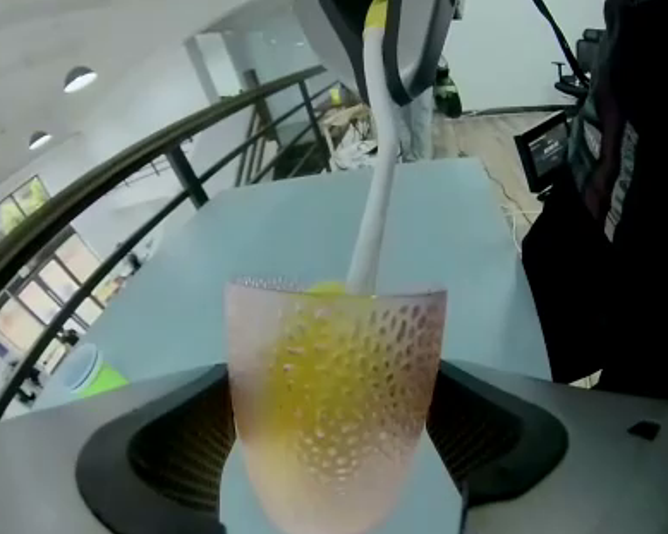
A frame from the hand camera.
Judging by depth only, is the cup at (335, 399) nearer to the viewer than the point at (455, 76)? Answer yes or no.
yes
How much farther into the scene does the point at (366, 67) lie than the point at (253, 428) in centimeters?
approximately 2.4 cm
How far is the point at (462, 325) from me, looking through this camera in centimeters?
approximately 29.1 cm
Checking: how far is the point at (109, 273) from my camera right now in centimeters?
approximately 60.9 cm
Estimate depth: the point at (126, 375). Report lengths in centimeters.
approximately 35.3 cm
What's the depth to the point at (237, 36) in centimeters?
approximately 351.7 cm
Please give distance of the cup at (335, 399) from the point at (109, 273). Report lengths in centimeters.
approximately 84.7 cm
